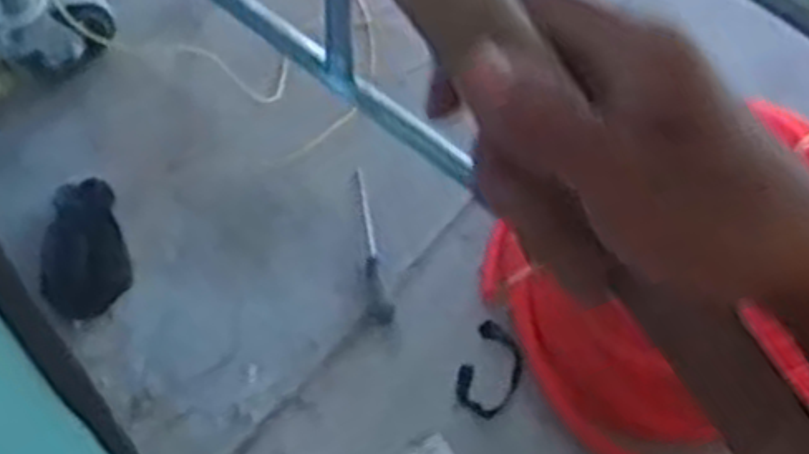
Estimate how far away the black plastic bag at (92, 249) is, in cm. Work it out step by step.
Edge pixels: (86, 178), (86, 320)
True size parallel to the image plane ≈ 19.5 cm
Size in the image = 320 - 178 = 142 px
Focal length ≈ 1200 px
Depth = focal length × true size / size in the image = 1200 × 19.5 / 142 = 164.8 cm
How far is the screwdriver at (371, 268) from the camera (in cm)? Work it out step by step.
Edge pixels: (361, 169), (376, 324)
True size parallel to the image plane ≈ 21.7 cm
Size in the image = √((376 - 361)² + (324 - 169)²) = 156 px
Depth = focal length × true size / size in the image = 1200 × 21.7 / 156 = 166.9 cm
